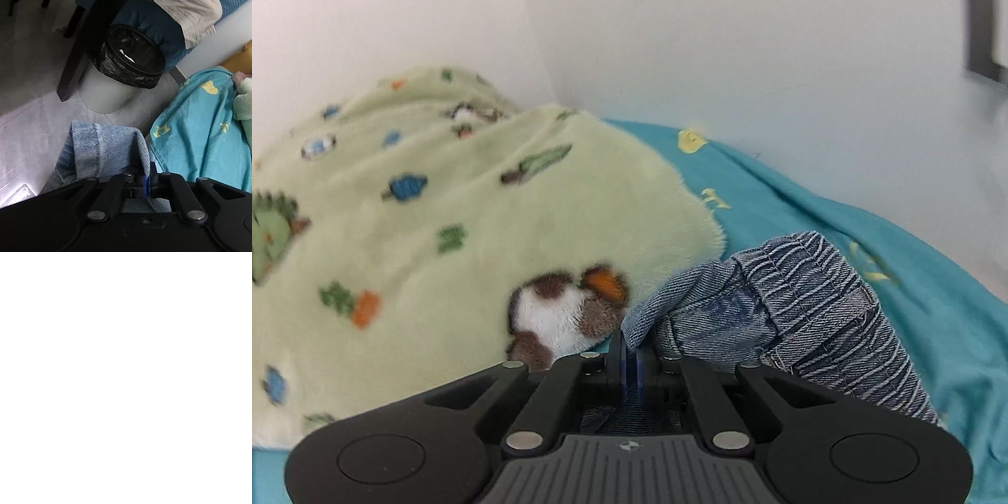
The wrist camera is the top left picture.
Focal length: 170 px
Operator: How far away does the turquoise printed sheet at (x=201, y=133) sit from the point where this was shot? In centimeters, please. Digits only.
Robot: 26.8
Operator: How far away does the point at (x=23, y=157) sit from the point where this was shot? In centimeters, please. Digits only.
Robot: 43.3
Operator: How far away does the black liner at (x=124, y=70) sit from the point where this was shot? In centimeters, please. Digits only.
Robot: 43.0
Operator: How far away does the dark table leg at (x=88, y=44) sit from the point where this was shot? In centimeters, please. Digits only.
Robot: 37.2
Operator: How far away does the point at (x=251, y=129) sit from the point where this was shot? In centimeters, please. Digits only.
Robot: 30.4
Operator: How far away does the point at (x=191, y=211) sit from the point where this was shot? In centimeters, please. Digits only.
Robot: 5.7
